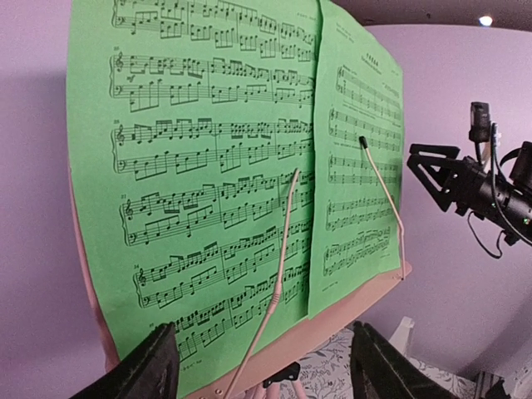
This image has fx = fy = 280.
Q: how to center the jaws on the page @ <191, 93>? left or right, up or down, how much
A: 4.3 centimetres to the left, 7.4 centimetres up.
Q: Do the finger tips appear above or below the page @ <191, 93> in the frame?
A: Below.
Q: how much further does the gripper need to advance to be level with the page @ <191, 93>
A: About 10.4 centimetres.
